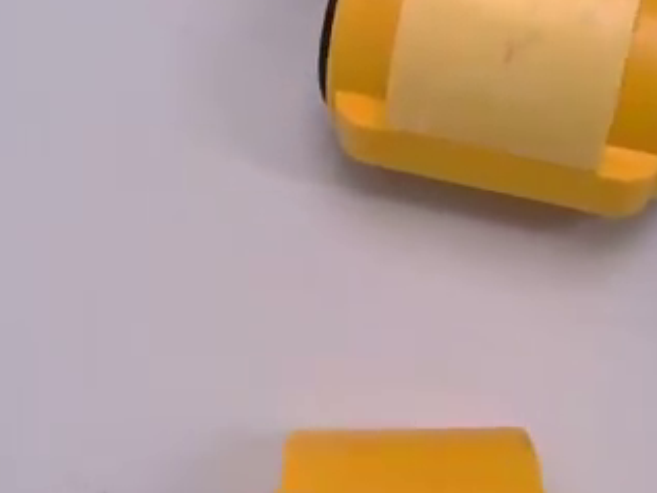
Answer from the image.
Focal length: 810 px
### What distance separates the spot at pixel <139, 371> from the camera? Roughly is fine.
13 cm.

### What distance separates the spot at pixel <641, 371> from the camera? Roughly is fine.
12 cm.

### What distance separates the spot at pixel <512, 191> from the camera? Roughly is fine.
13 cm.

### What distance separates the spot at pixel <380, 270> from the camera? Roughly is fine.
13 cm.

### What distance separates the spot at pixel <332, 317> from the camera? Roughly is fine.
13 cm.

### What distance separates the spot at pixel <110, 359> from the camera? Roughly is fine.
13 cm.

